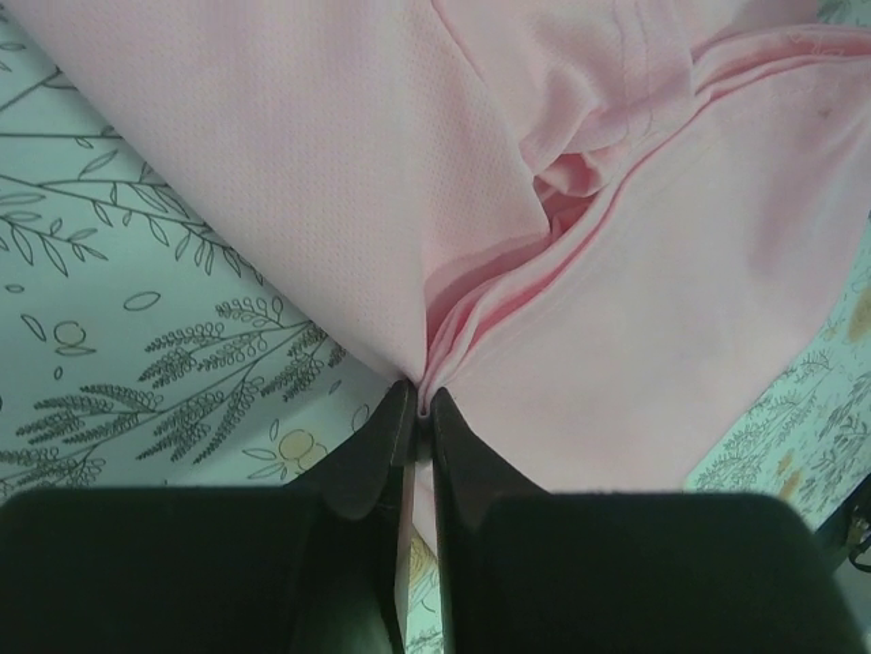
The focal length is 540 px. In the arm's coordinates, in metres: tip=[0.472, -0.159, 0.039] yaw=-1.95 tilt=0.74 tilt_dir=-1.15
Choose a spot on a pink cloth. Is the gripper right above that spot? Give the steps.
Pink cloth: at (576, 214)
Going straight down, the gripper lands at: (417, 394)
Offset right in the picture: about 0.070 m
Offset up in the picture: about 0.042 m
Picture right, in the arm's axes = (cos(yaw), sin(yaw)) = (cos(-1.95), sin(-1.95)) = (-0.370, -0.929)
Picture up, in the arm's axes = (-sin(yaw), cos(yaw)) = (0.929, -0.370)
Move = offset right * picture right + offset up * picture up = 0.070 * (-0.370, -0.929) + 0.042 * (0.929, -0.370) = (0.013, -0.081) m
Goal = tip + move = (0.472, -0.159) + (0.013, -0.081) = (0.485, -0.240) m
Length of the move = sqrt(0.013^2 + (-0.081)^2) = 0.082 m
Lined up (within 0.02 m)? 0.082 >= 0.02, so no
